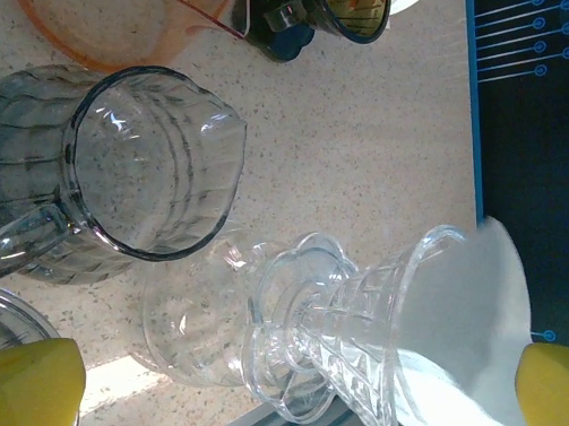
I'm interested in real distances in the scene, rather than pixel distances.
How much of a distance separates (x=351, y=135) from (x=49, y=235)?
1.100 feet

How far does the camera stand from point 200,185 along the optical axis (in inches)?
8.59

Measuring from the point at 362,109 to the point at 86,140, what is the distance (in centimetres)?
29.4

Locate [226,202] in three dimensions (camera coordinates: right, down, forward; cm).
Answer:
(-2.6, -0.5, 19.8)

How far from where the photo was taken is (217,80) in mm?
314

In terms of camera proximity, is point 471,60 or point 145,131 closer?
point 145,131

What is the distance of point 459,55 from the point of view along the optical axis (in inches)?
26.07

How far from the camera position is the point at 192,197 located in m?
0.22

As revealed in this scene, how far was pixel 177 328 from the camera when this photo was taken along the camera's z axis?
28.8 centimetres

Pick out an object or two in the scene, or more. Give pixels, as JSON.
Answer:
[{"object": "clear glass pitcher", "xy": [122, 175]}]

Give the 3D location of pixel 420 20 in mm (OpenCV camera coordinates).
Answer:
(176, -249, 559)

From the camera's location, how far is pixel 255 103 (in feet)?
1.12

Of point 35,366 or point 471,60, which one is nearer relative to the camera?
point 35,366

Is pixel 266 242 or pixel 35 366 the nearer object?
pixel 35 366

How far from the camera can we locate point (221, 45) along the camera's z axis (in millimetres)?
315

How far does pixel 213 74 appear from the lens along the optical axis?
0.31m

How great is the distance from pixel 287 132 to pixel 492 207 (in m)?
0.52

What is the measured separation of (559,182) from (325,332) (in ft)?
2.11
